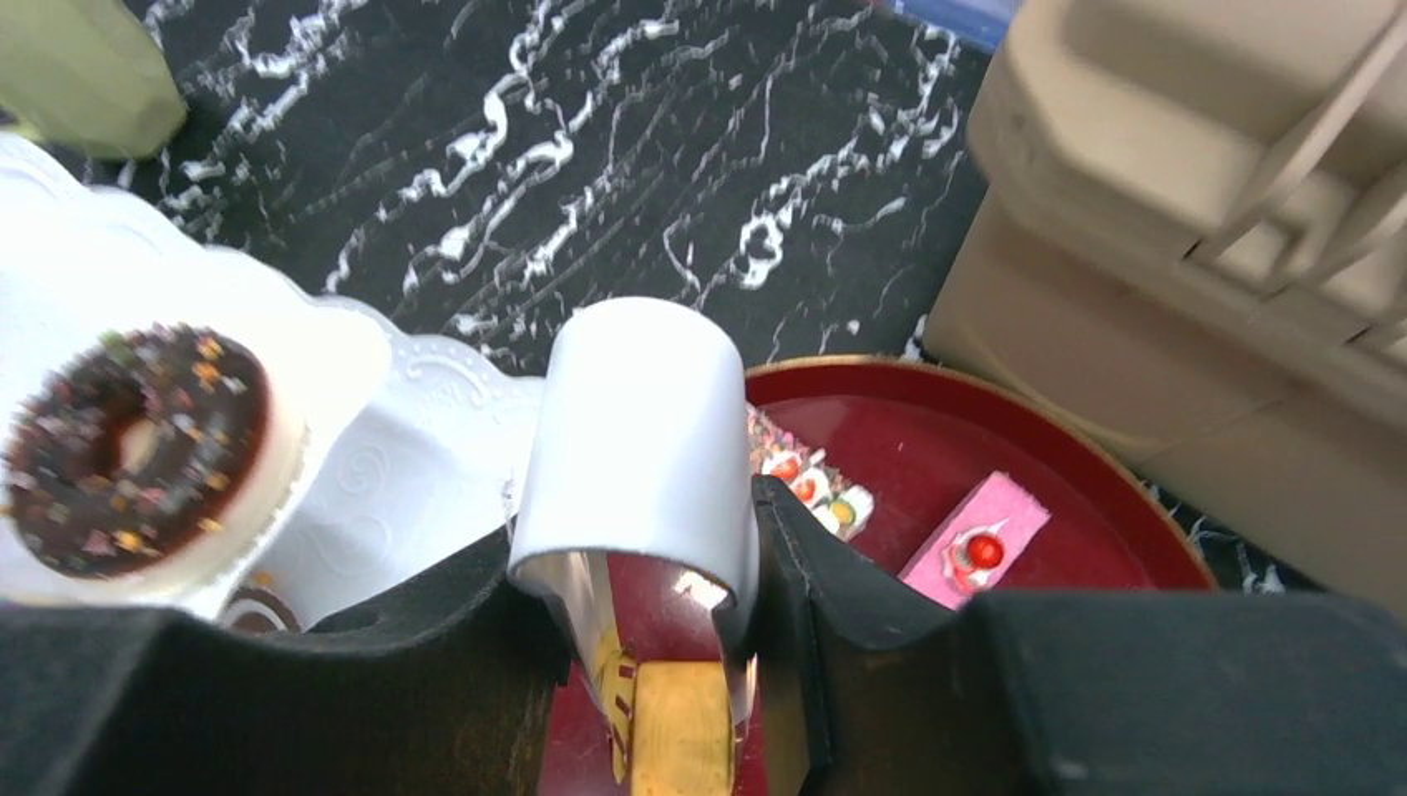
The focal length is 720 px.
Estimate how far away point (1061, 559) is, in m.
0.311
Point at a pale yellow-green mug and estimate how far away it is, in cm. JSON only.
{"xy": [90, 98], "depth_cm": 35.4}
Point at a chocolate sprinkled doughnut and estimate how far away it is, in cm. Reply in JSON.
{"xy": [105, 513], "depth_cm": 16.1}
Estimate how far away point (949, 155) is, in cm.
38.6
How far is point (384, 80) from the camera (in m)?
0.413
